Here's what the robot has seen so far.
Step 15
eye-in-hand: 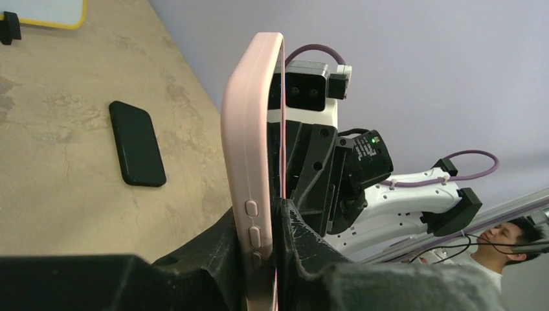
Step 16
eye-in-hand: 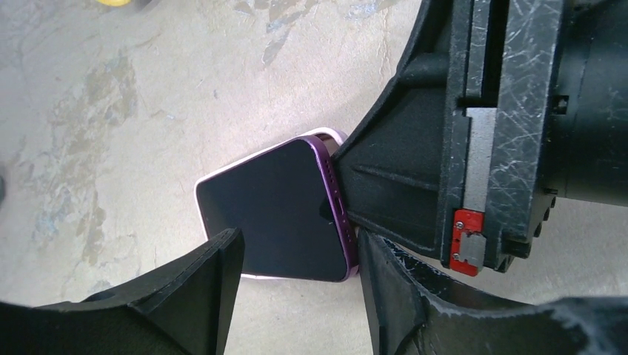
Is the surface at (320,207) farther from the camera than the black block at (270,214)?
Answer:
no
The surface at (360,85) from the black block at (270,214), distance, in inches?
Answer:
5 inches
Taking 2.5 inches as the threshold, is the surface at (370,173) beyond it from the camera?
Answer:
yes
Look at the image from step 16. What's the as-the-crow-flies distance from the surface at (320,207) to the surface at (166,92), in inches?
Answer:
9 inches
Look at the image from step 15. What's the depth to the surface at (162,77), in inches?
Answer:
25 inches
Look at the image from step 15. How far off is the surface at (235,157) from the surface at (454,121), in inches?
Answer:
31 inches
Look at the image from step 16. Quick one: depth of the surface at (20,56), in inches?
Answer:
16 inches
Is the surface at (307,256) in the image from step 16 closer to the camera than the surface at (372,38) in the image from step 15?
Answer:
yes
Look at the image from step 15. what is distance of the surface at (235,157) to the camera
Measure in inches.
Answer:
3 inches
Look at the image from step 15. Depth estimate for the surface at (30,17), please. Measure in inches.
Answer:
14 inches
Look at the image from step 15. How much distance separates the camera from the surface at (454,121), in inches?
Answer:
28 inches
